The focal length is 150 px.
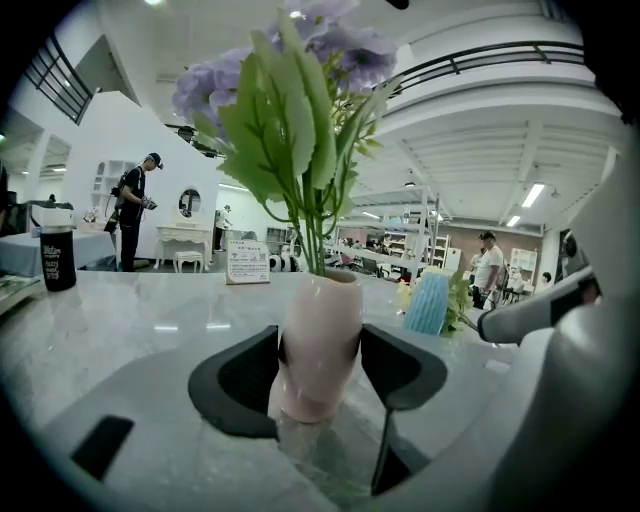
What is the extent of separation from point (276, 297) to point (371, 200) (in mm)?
2404

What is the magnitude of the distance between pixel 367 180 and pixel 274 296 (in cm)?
424.8

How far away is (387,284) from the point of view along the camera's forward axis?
0.574 meters

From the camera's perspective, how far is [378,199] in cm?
219.2

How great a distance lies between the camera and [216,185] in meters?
2.659

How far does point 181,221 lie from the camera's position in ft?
7.192

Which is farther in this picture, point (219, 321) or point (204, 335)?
point (219, 321)

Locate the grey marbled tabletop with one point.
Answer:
(120, 340)

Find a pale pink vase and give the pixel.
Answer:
(322, 305)

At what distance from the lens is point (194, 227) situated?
2282mm

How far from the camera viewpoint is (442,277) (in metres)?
0.168

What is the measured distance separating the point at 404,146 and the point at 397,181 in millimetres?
1546

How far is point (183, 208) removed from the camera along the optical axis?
224.5 centimetres

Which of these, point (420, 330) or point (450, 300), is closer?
point (420, 330)

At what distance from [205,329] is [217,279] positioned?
8.74 inches

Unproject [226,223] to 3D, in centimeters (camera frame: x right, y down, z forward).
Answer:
(-316.3, -95.3, 458.4)

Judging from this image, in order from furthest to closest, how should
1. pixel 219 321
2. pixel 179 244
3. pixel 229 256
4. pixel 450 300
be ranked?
pixel 179 244 → pixel 229 256 → pixel 450 300 → pixel 219 321

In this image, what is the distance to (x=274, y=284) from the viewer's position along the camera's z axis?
0.409 meters

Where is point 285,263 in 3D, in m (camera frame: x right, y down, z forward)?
(-0.679, 0.231, 2.895)
